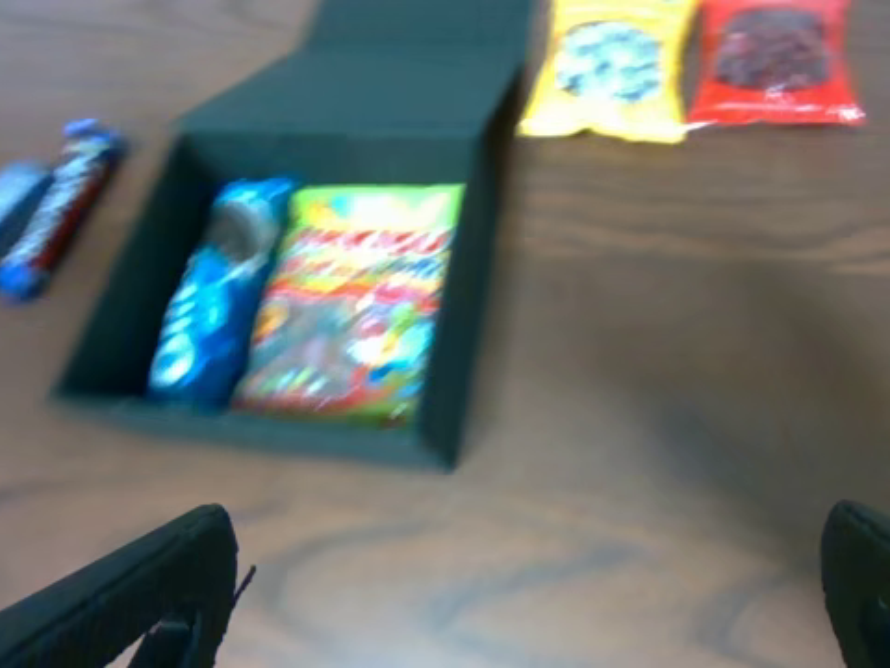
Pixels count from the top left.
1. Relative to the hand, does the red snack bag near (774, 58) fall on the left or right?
right
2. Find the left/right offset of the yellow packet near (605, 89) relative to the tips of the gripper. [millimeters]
59 mm to the right
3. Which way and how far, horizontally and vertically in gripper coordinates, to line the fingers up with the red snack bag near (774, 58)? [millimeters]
175 mm to the right, 71 mm up
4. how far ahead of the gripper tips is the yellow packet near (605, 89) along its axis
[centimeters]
approximately 39.0 cm
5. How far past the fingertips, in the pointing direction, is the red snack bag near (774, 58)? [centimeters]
approximately 38.7 cm
